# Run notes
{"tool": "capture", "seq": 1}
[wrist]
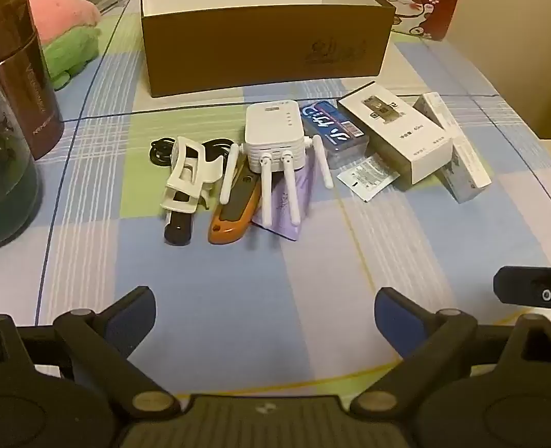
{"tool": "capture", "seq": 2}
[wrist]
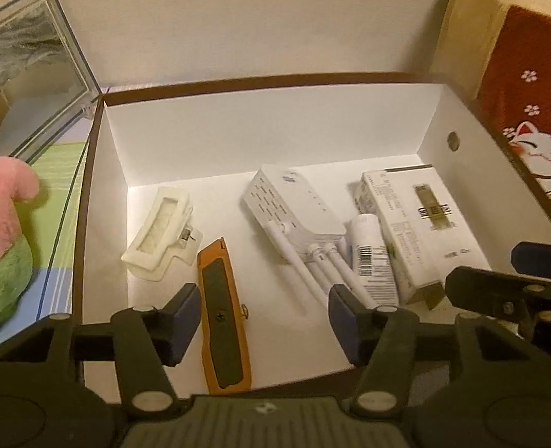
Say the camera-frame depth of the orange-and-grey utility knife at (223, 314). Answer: 28.3 centimetres.
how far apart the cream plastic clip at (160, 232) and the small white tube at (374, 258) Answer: 18.1 centimetres.
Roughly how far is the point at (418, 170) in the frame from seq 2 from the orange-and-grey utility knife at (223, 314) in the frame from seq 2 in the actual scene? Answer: 23.8 centimetres.
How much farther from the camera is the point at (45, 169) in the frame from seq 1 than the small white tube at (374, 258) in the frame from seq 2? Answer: 6.7 centimetres.
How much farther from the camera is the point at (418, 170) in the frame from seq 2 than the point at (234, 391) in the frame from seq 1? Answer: 10.9 centimetres.
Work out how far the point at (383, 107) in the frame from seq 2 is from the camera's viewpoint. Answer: 36.0 centimetres.
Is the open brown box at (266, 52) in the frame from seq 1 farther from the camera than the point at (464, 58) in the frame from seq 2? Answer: Yep.
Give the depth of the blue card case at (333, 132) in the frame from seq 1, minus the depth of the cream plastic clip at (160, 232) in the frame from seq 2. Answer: 8.2 centimetres.
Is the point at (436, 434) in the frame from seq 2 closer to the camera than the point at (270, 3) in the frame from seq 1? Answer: Yep.
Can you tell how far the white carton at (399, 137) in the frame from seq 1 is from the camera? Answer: 37.3 centimetres.
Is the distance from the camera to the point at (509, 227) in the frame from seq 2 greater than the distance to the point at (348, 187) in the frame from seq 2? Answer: Nope.
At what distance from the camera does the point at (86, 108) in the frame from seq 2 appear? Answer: 43.0 centimetres.
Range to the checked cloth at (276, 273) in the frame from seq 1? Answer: 32.5 centimetres.
